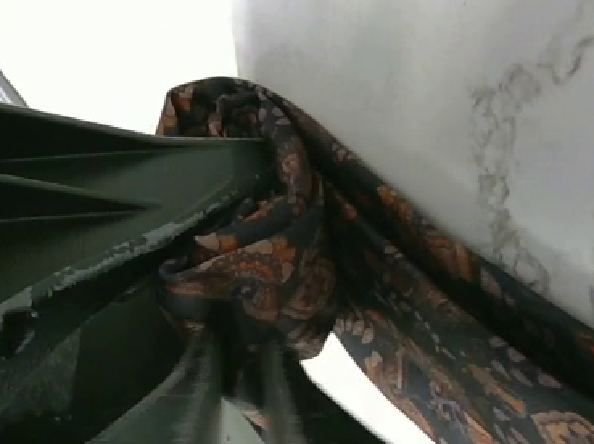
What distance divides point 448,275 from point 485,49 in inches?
1.88

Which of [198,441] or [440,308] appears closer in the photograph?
[198,441]

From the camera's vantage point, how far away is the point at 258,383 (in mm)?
150

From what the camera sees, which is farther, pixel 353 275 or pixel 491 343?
pixel 353 275

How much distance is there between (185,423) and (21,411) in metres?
0.079

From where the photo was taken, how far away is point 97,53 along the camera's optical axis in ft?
0.908

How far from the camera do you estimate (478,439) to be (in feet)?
0.448

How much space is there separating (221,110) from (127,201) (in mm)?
42

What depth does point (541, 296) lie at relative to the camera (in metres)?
0.115

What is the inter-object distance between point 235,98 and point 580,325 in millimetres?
98

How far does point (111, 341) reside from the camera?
0.530ft

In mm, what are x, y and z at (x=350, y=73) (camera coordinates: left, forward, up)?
(-11, 133, 31)

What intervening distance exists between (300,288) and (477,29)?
72mm

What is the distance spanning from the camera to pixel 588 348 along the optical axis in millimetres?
108

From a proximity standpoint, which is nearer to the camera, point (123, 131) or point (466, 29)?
point (466, 29)

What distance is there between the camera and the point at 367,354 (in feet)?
0.550

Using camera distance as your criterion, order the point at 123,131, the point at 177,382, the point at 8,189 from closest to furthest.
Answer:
the point at 177,382, the point at 8,189, the point at 123,131

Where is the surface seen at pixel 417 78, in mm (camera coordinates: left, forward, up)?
(-22, 117, 26)

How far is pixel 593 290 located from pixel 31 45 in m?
0.380

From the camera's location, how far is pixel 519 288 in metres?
0.117

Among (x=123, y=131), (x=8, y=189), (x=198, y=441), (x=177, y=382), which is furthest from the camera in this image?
(x=123, y=131)

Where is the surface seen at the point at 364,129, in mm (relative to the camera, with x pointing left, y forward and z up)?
(-14, 137, 20)

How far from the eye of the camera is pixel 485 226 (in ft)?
0.391
